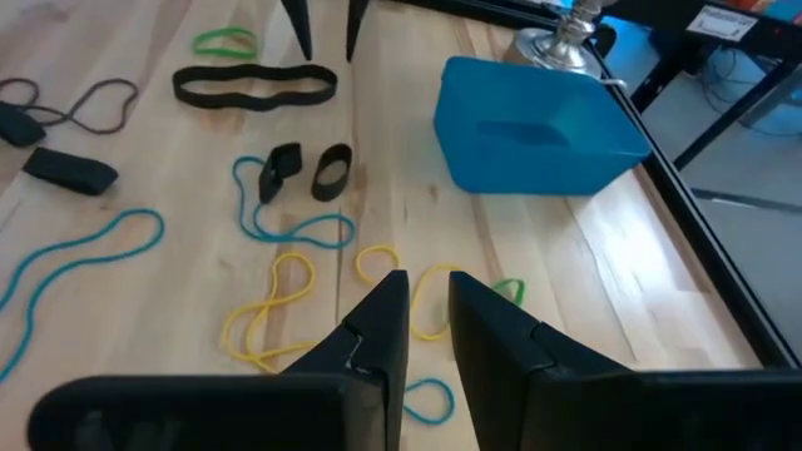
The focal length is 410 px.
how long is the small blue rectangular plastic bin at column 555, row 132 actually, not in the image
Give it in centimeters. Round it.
20
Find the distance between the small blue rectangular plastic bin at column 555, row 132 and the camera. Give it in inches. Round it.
19
